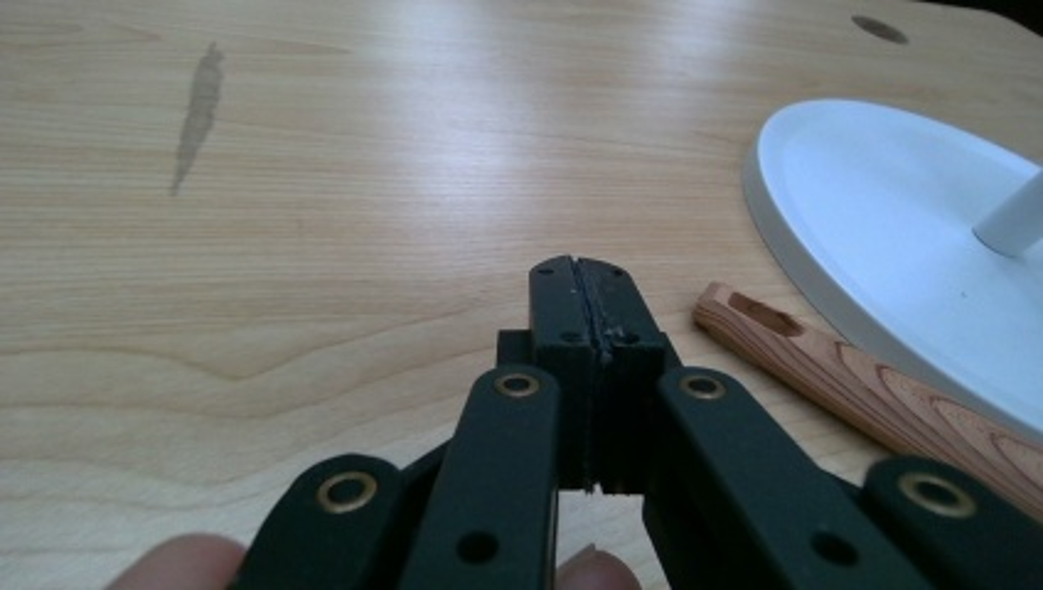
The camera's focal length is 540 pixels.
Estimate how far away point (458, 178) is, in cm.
18.9
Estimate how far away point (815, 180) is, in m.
0.221
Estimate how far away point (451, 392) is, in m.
0.133
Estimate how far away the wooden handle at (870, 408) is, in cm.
14.7
